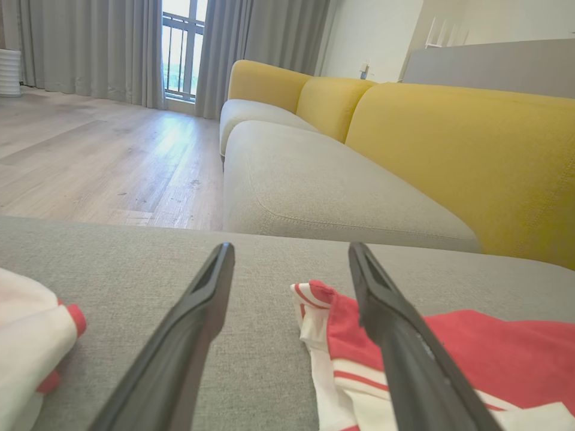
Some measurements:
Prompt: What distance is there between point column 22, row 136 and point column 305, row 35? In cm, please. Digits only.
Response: 279.1

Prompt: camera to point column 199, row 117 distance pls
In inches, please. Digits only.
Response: 131.4

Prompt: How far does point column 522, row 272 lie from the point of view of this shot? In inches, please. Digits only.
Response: 16.8

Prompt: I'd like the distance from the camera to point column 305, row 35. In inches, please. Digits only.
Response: 127.0

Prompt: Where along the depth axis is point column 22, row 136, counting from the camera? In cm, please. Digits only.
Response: 154.9

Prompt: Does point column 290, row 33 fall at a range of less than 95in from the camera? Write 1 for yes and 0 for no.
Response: 0

